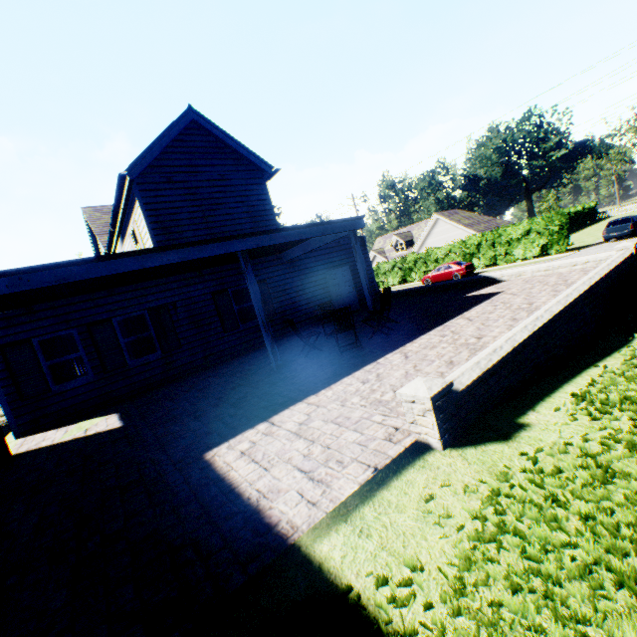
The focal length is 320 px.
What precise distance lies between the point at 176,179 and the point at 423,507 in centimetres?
1277

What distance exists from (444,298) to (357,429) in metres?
9.21

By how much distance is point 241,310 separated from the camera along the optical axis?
1312 centimetres

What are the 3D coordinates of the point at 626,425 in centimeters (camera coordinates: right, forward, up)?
(301, 311, -104)

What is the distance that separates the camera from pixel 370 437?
3.72 m

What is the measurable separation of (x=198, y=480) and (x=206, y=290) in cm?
916

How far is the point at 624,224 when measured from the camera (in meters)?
23.6

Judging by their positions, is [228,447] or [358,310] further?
[358,310]

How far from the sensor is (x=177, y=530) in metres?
3.06

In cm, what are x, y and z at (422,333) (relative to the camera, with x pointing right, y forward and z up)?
(251, 769, -37)

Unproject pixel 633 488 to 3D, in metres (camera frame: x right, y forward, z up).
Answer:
(2.32, 2.35, -1.25)

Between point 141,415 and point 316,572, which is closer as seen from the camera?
point 316,572

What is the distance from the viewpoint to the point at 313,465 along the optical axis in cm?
349

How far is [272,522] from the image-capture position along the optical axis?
110 inches

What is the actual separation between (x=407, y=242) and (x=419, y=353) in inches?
1837

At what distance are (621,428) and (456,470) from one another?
166cm

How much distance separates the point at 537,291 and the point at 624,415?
636 cm

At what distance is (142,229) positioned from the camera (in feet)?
38.2

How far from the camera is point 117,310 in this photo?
34.0ft

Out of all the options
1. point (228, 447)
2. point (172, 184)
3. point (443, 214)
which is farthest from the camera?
point (443, 214)

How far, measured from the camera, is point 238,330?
12664 millimetres

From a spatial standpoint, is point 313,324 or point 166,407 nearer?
point 166,407

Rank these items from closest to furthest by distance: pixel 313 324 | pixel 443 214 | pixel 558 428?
pixel 558 428 < pixel 313 324 < pixel 443 214
